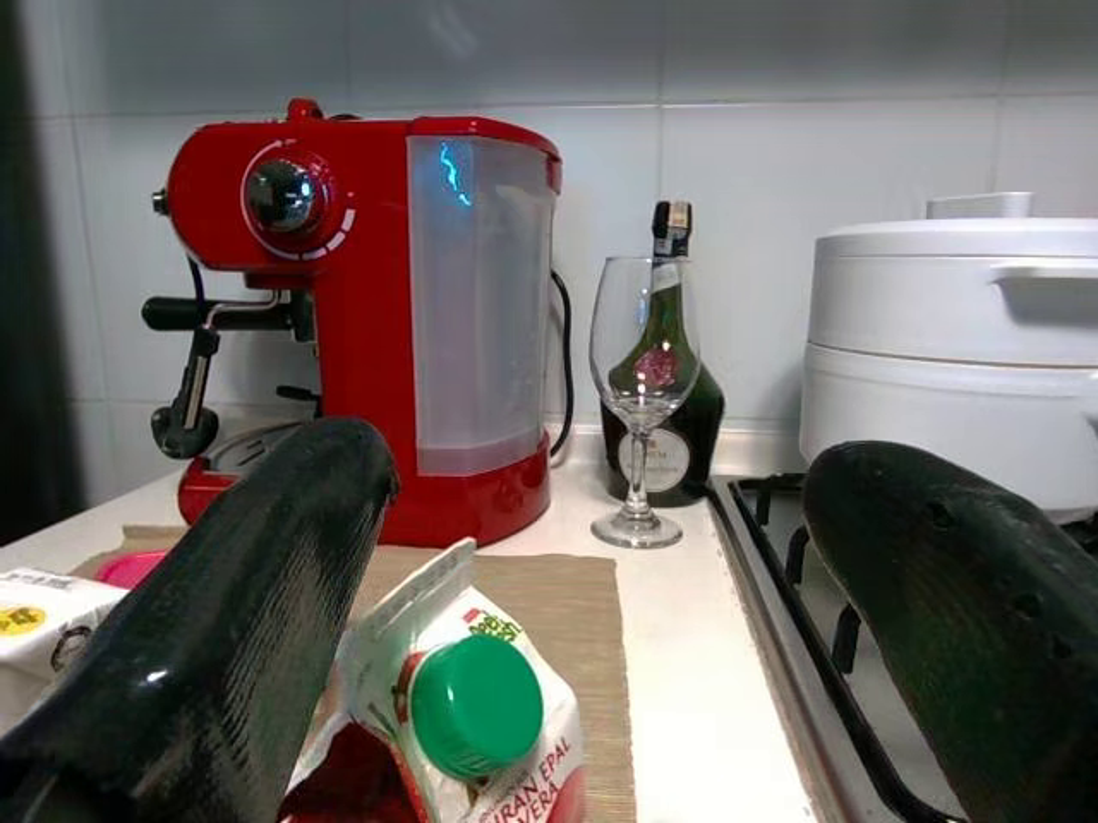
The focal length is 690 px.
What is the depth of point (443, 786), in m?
0.142
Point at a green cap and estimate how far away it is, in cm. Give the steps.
Position in the image: (474, 690)
Opposite edges: (449, 645), (502, 768)
Size in pixels = √((502 − 449)² + (768 − 645)²) = 134 px
Actual size ≈ 2.8 cm
Depth = focal length × actual size ÷ size in pixels = 690 × 2.8 ÷ 134 = 14.4 cm
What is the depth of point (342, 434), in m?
0.091
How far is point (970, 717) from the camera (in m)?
0.069
